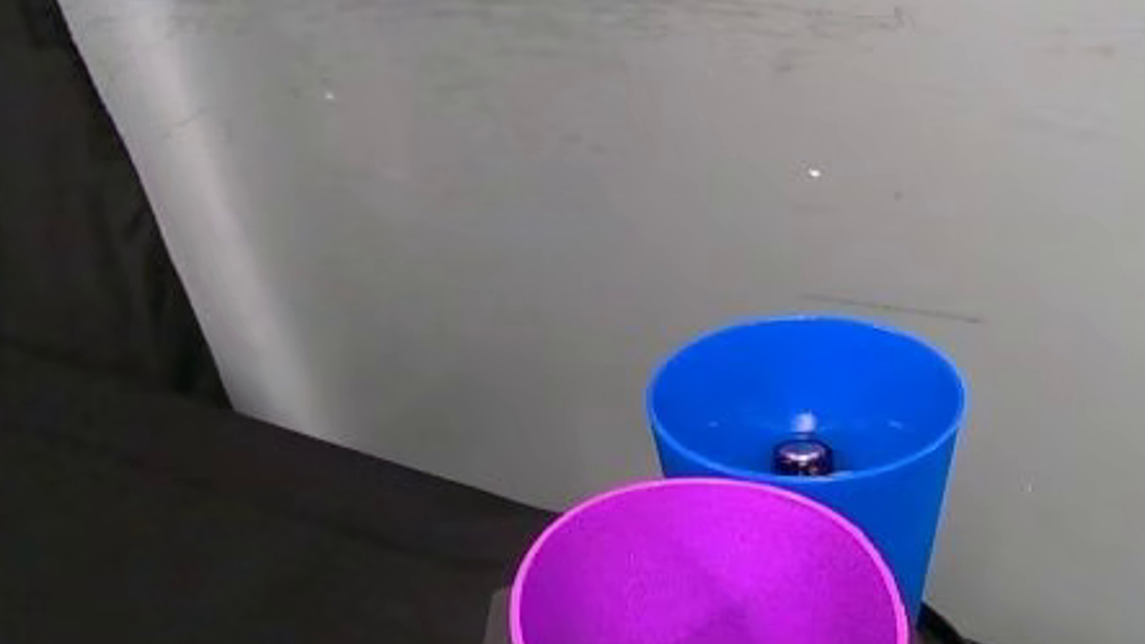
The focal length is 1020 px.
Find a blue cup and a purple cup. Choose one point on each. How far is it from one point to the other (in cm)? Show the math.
Blue cup: at (761, 394), depth ≈ 24.2 cm
Purple cup: at (709, 627), depth ≈ 14.9 cm
Difference across the image ≈ 3.2 cm
Depth difference = 24.2 − 14.9 = 9.3 cm
Total distance = √(difference across the image² + depth difference²) = √(3.2² + 9.3²) = 9.8 cm
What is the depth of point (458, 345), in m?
0.89
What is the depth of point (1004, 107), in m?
0.56
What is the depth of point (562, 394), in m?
0.85
